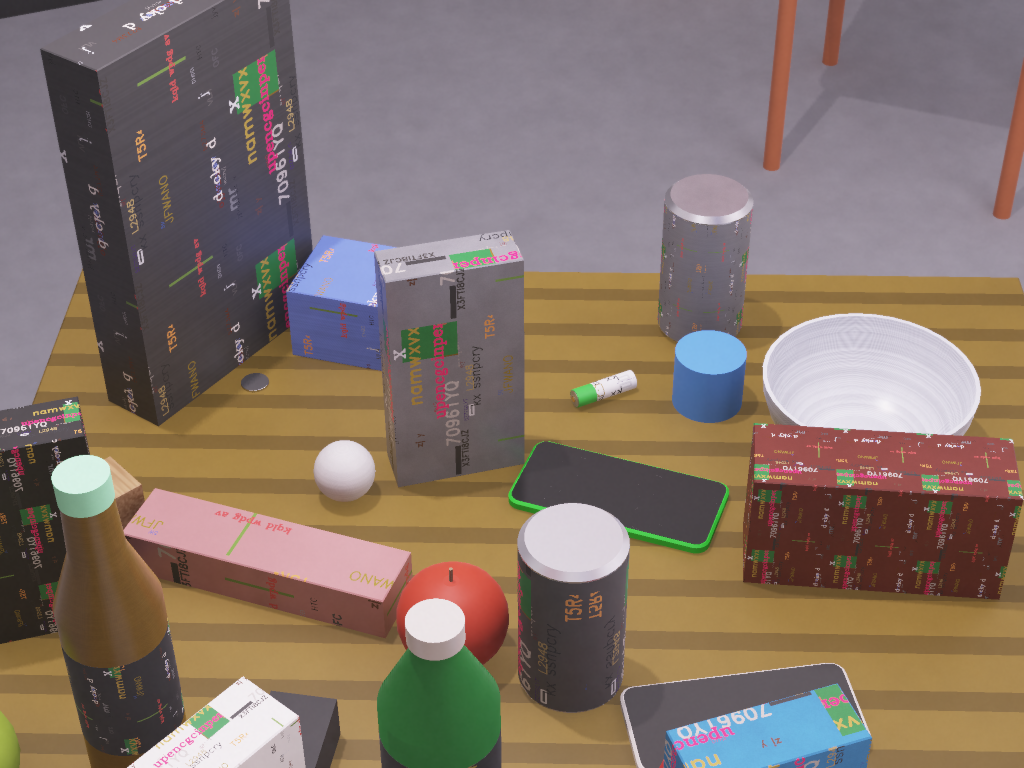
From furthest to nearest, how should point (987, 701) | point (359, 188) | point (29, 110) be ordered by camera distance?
point (29, 110) > point (359, 188) > point (987, 701)

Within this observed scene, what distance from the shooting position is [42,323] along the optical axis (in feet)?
8.597

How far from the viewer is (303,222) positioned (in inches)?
53.57

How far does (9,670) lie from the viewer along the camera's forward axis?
1.123 metres

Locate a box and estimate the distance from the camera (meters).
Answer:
(271, 561), 1.147 meters

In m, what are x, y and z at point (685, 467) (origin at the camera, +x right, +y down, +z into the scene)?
(0.124, 0.060, 1.268)

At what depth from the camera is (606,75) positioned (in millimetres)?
3181

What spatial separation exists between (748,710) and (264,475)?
0.493 m

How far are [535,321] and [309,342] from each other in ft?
0.592

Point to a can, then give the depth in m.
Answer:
(704, 256), 1.315 m

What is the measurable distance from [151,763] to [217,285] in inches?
20.89

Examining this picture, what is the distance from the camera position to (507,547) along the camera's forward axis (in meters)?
1.206

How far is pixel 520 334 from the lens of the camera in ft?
3.923

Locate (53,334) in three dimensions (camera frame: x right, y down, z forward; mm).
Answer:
(-672, -73, 2599)

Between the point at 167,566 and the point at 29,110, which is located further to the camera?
the point at 29,110

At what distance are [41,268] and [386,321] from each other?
169.6cm

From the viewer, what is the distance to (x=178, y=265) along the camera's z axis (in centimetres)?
125.5

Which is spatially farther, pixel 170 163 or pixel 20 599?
pixel 170 163

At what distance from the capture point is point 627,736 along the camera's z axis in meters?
1.079
